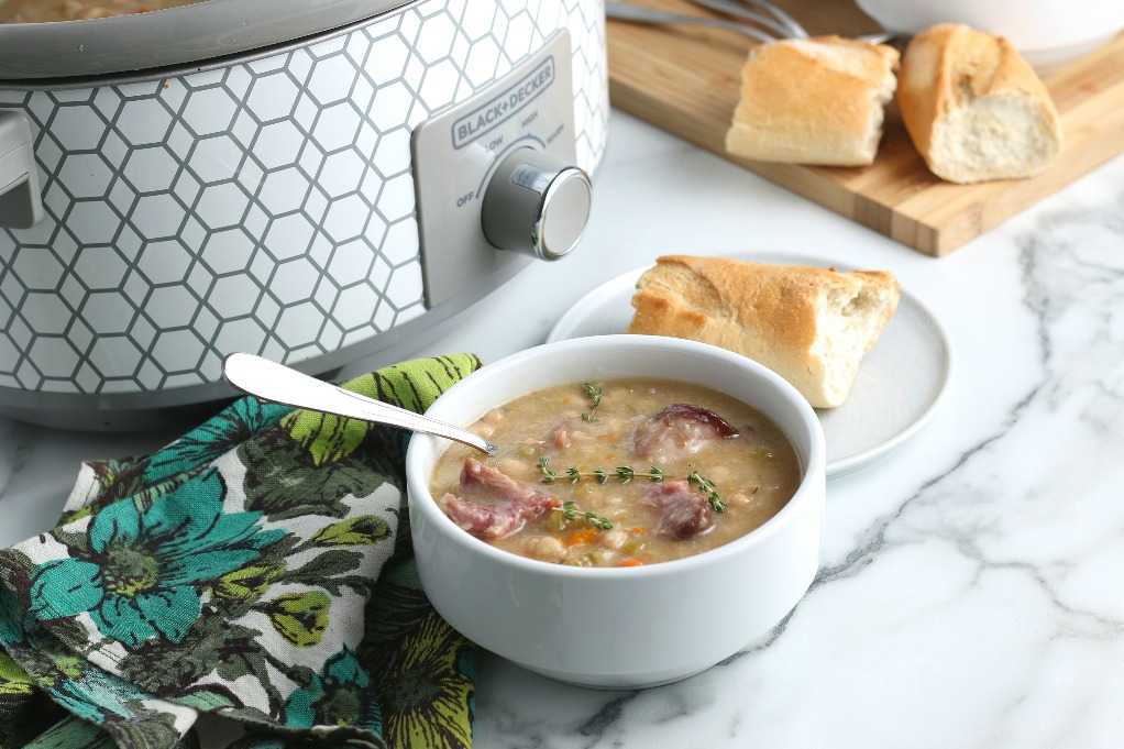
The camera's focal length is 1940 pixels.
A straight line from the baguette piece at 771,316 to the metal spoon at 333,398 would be 17.5cm long.
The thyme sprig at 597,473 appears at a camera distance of 61.2cm.
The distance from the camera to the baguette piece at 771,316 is 71.6cm.
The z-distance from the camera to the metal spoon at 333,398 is 63.2cm.
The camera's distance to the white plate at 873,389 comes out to 73.5cm.
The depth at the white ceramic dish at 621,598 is 56.3cm.
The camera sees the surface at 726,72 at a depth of 96.4cm.
